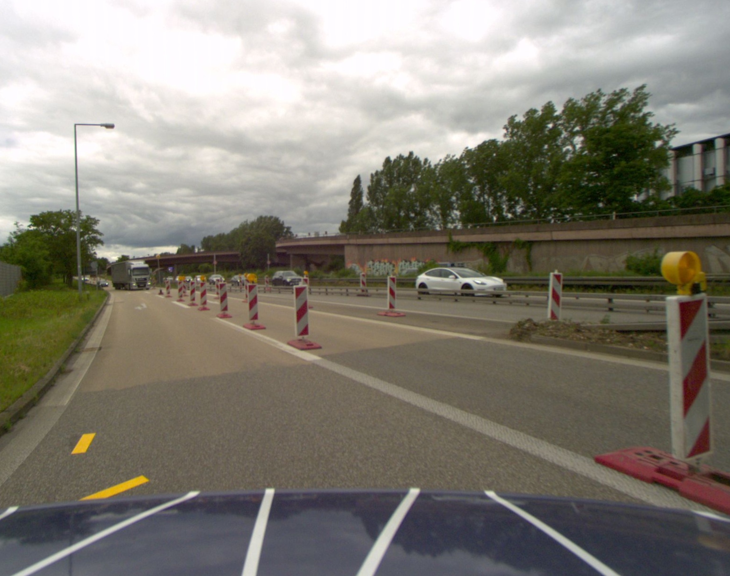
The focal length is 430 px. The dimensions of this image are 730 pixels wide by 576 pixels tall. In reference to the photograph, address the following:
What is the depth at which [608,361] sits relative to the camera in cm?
780

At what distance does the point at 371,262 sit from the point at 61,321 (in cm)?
4348

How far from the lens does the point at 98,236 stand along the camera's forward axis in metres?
50.7

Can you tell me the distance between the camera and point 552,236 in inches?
1361

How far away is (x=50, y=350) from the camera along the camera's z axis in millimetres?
7901

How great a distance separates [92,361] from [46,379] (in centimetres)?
200

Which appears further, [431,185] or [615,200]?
[431,185]

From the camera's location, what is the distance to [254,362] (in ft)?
28.5

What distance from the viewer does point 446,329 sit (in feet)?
43.9

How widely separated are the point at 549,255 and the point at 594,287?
1668 centimetres

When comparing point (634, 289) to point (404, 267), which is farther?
point (404, 267)

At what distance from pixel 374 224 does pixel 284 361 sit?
73394 mm

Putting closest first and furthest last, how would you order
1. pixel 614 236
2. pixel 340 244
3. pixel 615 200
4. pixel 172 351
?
pixel 172 351, pixel 614 236, pixel 615 200, pixel 340 244

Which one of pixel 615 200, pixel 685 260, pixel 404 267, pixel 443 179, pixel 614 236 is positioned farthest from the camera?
pixel 443 179

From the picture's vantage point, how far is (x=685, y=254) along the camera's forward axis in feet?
93.5

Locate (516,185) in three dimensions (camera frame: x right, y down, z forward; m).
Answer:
(16.26, -11.76, 53.32)

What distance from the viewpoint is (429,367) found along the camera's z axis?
27.1 feet

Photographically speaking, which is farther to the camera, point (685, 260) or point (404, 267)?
point (404, 267)

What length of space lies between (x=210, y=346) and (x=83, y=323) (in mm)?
6531

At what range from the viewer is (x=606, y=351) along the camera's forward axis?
8.06 metres

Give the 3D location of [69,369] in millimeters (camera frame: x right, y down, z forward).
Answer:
(-5694, 1594, 7282)

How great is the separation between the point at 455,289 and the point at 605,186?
37.6 m

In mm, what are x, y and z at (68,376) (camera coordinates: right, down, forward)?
(-5247, 1595, 6674)
